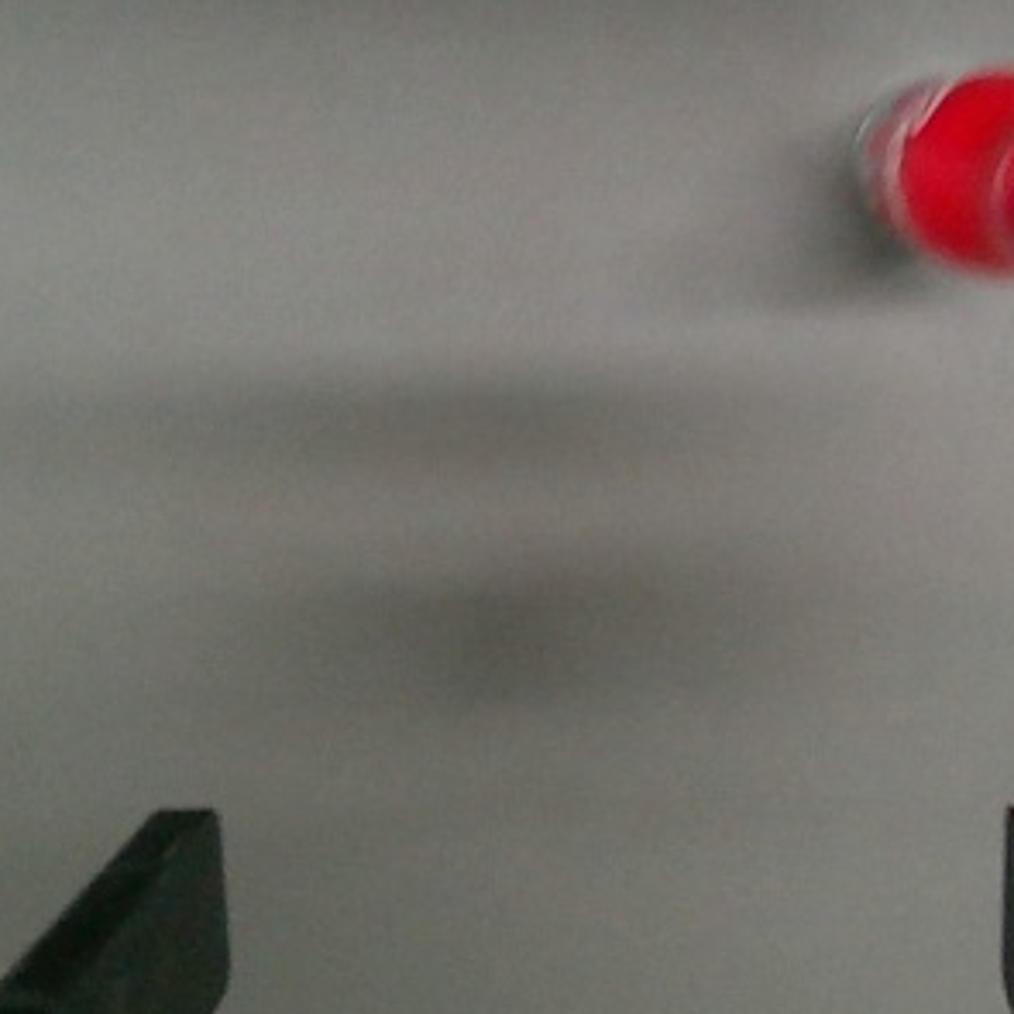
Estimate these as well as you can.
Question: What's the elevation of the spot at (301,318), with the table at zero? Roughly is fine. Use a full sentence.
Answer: Relative to the table, the height of the spot at (301,318) is 0 mm.

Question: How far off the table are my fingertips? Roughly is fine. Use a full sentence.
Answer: To bring its tips level with the table, the hand must descend 284 mm.

